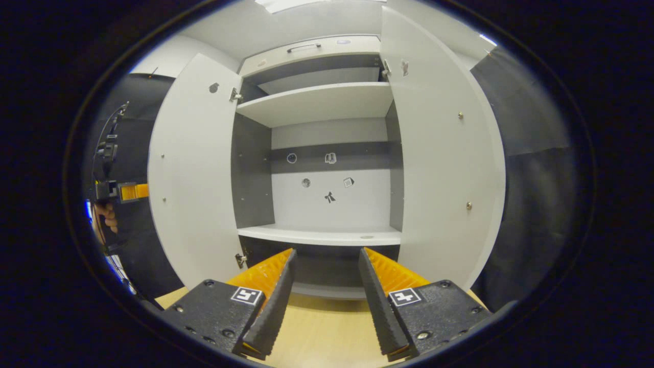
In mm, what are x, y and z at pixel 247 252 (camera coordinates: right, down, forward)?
(-273, 248, 467)

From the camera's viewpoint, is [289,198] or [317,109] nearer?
[317,109]

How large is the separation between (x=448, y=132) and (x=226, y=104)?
0.547m

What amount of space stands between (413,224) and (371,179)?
339mm

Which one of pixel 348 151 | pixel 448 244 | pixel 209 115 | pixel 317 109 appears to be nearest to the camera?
pixel 448 244

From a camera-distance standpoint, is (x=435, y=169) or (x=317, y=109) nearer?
(x=435, y=169)

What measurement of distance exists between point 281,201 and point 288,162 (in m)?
0.189

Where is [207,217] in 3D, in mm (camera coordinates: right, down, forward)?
(-323, 89, 344)

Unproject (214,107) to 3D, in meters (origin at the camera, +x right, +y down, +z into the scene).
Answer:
(-0.329, -0.266, 0.331)

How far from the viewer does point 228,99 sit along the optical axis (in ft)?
1.212

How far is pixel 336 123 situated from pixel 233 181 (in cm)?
44.1

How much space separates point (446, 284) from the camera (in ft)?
0.199

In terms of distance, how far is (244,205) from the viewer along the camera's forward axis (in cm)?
49.9

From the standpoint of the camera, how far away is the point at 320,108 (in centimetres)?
48.1

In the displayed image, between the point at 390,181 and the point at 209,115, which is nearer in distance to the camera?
the point at 209,115

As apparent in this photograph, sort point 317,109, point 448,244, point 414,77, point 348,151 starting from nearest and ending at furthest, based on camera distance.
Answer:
point 448,244 → point 414,77 → point 317,109 → point 348,151

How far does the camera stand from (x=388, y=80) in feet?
1.072

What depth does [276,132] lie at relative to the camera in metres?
0.648

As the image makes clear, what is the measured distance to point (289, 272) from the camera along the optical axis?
116mm

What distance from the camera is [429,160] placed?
0.654 ft

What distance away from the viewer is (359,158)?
0.589 meters

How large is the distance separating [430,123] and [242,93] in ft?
1.850

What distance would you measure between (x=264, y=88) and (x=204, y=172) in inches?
17.89
